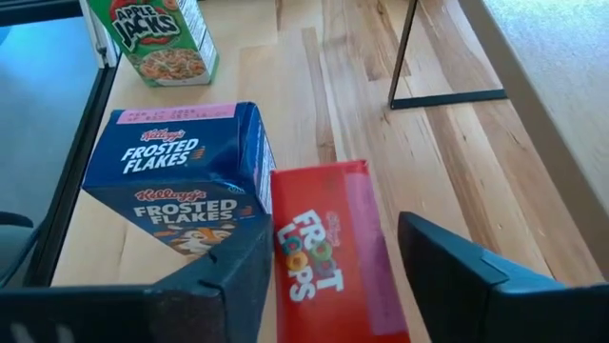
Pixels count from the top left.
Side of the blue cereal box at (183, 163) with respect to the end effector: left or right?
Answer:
left
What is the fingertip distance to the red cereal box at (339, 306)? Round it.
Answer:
3 cm
